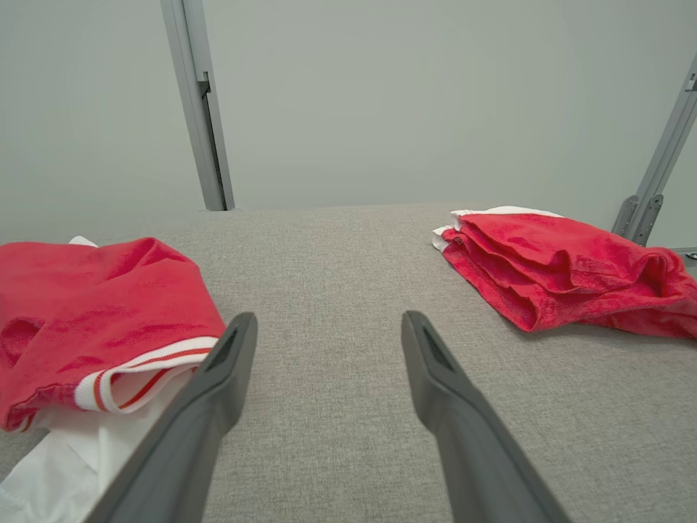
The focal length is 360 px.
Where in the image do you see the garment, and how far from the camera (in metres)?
(3, 311), 0.187 metres

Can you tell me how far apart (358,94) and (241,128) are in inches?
9.39

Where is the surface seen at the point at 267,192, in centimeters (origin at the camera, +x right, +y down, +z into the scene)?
(-17.8, -15.1, 77.8)

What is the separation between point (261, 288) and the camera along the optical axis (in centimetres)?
29.0

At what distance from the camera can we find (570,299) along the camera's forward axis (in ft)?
0.82

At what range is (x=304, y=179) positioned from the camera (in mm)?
774

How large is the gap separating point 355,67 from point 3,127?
2.253ft

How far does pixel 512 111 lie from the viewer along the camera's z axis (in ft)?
2.49

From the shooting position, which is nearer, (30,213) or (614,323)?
(614,323)

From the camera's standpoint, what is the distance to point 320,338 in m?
0.24

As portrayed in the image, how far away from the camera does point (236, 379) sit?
8.2cm

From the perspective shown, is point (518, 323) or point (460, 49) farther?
point (460, 49)

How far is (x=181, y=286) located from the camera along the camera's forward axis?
0.640 feet

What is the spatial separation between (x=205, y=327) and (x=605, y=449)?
21.6cm

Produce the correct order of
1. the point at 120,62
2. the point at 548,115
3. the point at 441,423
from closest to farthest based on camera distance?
the point at 441,423
the point at 120,62
the point at 548,115

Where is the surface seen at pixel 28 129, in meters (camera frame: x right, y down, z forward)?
(-0.619, -0.257, 0.634)

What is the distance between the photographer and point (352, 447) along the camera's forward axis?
18.3 cm

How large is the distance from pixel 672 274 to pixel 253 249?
325 mm
